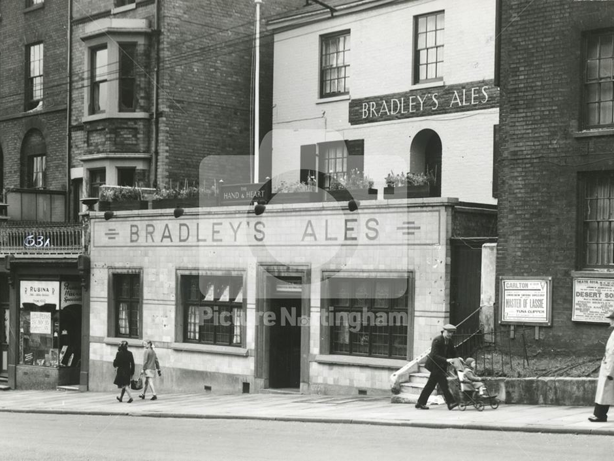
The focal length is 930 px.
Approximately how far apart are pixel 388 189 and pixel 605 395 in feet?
27.9

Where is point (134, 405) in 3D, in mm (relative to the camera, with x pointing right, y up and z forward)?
(-4275, -4315, 23076)

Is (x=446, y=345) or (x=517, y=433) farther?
(x=446, y=345)

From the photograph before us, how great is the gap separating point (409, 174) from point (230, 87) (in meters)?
11.5

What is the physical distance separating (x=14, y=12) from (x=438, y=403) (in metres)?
24.1

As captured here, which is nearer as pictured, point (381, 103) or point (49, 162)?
point (381, 103)

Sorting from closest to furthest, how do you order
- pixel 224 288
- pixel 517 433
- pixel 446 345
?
pixel 517 433
pixel 446 345
pixel 224 288

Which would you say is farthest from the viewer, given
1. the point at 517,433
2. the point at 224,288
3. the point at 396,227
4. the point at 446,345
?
the point at 224,288

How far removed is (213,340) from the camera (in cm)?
2533

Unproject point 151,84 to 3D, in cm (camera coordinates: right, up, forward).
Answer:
(-491, 463, 2954)

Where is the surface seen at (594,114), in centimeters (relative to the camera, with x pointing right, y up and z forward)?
(575, 233, 1871)

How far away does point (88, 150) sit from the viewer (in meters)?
30.4

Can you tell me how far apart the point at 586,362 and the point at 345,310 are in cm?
644

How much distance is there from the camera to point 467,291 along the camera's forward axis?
67.0ft

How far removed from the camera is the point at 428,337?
20.6 metres

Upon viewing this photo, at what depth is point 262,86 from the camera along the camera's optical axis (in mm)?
31306

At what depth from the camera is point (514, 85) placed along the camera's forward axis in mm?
19471

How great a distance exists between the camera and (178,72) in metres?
29.8

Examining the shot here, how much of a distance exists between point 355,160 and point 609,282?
10330 mm

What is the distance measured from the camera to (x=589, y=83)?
1871cm

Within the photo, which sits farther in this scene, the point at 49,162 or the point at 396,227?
the point at 49,162

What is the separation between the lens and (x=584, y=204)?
18805 mm

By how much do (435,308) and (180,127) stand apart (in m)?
12.7
